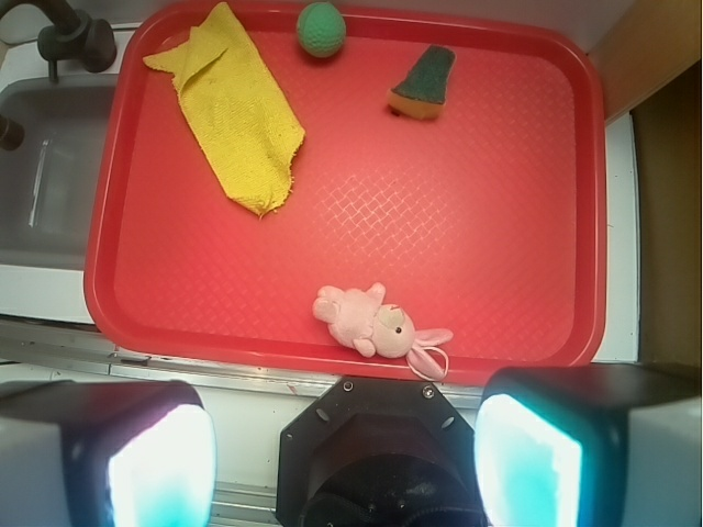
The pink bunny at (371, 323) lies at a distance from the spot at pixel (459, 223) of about 11.4 centimeters.
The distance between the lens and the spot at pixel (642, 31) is 24.4 centimeters.
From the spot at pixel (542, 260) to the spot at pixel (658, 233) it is 10.3 centimeters.
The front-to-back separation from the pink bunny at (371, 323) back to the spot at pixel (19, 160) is 6.1 centimeters.
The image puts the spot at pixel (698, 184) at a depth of 24.2 centimeters.
